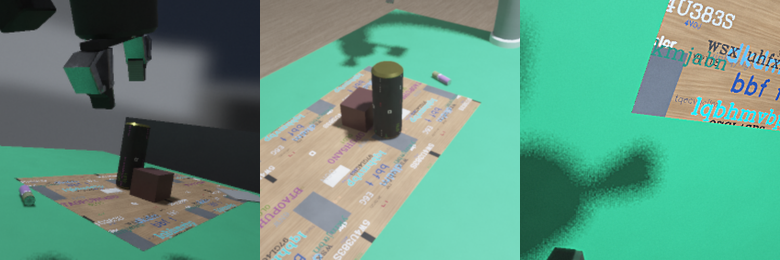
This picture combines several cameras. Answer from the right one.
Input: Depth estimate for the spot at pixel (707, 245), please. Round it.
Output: Close to 0.35 m.
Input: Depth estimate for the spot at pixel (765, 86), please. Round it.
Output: Close to 0.28 m.
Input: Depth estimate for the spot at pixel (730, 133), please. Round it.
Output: Close to 0.29 m.
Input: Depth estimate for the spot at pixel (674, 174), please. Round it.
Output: Close to 0.29 m.
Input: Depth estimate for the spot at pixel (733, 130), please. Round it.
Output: Close to 0.29 m.
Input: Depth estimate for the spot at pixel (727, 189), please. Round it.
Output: Close to 0.32 m.
